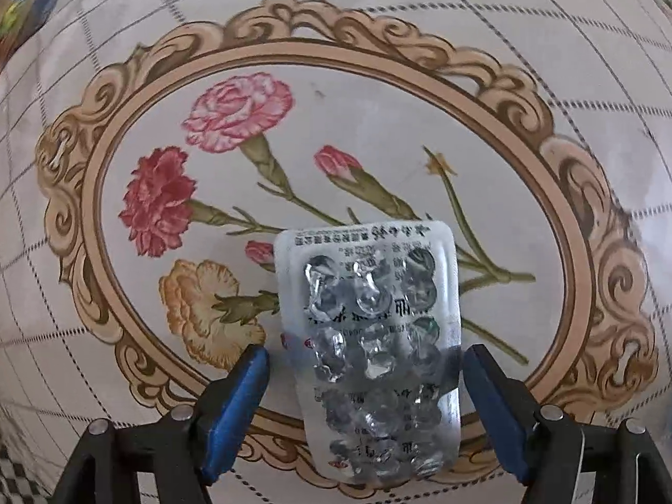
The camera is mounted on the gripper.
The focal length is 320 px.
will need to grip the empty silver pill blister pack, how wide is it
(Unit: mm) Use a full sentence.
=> The real width of the empty silver pill blister pack is roughly 63 millimetres.
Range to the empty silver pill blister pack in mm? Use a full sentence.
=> Along the camera's viewing axis, the empty silver pill blister pack is 111 millimetres out.
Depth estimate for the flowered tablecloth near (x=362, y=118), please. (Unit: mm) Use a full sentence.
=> The range from the camera to the flowered tablecloth is 114 millimetres.
